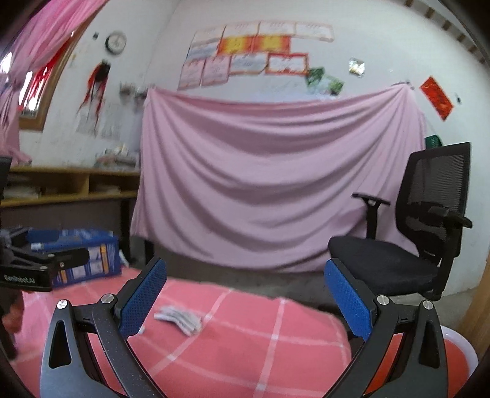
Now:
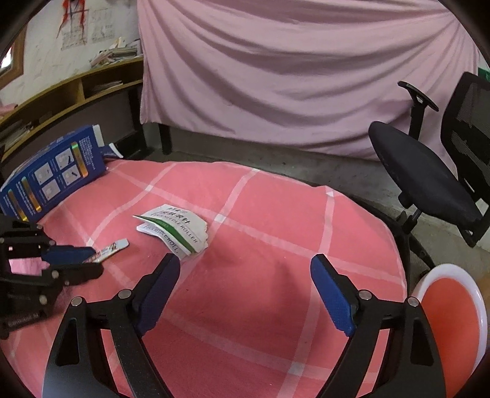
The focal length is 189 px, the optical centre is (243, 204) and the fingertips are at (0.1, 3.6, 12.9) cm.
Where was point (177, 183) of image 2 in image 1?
[179, 294]
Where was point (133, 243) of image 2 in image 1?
[149, 328]
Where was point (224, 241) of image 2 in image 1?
[212, 328]
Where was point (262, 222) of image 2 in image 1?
[235, 319]
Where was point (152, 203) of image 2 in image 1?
[162, 303]
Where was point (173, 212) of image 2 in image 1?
[179, 310]
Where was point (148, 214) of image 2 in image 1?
[162, 310]
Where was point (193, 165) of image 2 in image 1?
[188, 283]
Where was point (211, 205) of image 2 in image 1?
[202, 309]
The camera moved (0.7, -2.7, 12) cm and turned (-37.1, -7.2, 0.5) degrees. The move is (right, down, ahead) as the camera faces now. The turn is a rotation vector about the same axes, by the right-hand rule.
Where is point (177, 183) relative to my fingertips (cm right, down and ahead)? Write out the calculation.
Same point in image 1: (179, 294)
Lens distortion: too large to triangulate
Depth by eye ≈ 21.6 cm
Right of the camera ≈ -7.9 cm
Down from the camera ≈ -2.5 cm
Offset = (right, down, depth) − fingertips = (-7.9, -2.5, 21.6) − (0.1, 3.6, 12.9) = (-8.0, -6.1, 8.7) cm
Between the fingers? no
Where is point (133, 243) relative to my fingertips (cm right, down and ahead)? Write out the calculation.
Same point in image 1: (149, 328)
Lens distortion: too large to triangulate
Depth by eye ≈ 14.8 cm
Right of the camera ≈ -10.0 cm
Down from the camera ≈ 3.5 cm
Offset = (right, down, depth) − fingertips = (-10.0, 3.5, 14.8) − (0.1, 3.6, 12.9) = (-10.1, -0.1, 1.9) cm
Between the fingers? no
